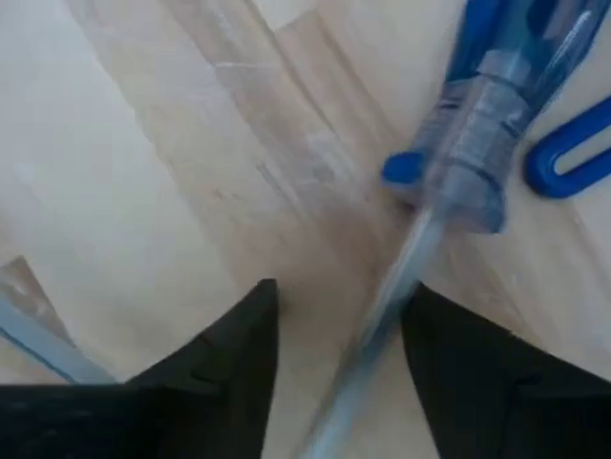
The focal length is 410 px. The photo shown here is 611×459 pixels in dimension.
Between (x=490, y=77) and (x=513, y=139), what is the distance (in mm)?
14

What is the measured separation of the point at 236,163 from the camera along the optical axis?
0.333 ft

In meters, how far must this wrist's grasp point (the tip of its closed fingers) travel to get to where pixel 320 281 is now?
0.011

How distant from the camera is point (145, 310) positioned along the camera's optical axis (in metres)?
0.102

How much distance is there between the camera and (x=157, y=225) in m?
0.101

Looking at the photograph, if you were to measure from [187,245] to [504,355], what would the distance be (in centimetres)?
7.3

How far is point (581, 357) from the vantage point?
104 millimetres

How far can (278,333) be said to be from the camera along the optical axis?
9.8cm

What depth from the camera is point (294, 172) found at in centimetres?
10.2

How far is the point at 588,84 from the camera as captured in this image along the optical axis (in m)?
0.103

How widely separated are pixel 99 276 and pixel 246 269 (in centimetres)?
3.7

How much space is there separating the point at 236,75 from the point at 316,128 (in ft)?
0.077

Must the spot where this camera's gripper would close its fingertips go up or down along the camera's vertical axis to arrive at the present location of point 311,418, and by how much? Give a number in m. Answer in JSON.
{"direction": "down", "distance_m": 0.029}

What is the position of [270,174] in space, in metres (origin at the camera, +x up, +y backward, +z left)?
(0.014, -0.102, 0.009)

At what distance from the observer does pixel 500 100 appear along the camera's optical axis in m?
0.087

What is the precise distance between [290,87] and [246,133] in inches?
0.62

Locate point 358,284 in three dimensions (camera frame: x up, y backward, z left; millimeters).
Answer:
(-14, -103, -13)

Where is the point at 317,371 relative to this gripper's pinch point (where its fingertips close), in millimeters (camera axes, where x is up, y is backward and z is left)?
(-17, 6, 7)

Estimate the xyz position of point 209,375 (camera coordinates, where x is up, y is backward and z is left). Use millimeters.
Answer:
(-22, -60, 14)

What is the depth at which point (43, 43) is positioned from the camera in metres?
0.100

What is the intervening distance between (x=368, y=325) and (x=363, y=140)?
0.150 feet

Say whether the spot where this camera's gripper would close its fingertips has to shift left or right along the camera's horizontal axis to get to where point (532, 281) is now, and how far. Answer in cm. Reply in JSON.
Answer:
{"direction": "right", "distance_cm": 4.8}
